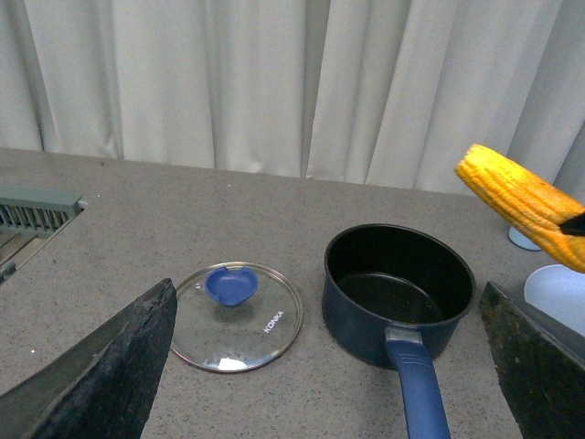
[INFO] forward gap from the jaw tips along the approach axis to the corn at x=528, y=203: 0.221 metres
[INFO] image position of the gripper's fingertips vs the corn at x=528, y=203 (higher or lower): Lower
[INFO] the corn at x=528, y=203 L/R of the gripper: Right
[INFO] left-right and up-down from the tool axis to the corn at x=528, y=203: Right 0.209 metres, down 0.083 metres
